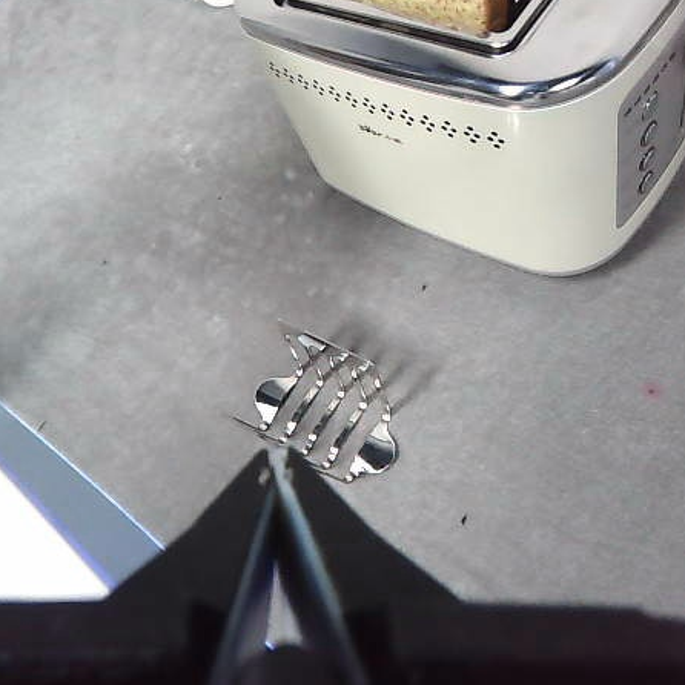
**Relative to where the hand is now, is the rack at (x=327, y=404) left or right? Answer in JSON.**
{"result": "right"}

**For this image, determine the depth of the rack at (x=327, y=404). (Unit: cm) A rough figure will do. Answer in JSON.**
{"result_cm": 48}

